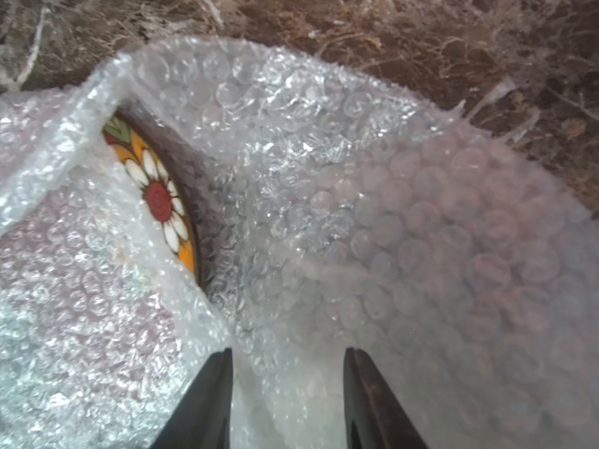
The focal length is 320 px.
camera range to the flowered plate at column 158, row 188: 14.3 centimeters
the flowered plate at column 158, row 188 L/R: Left
TCP vertical move in camera frame for the flowered plate at column 158, row 188: Up
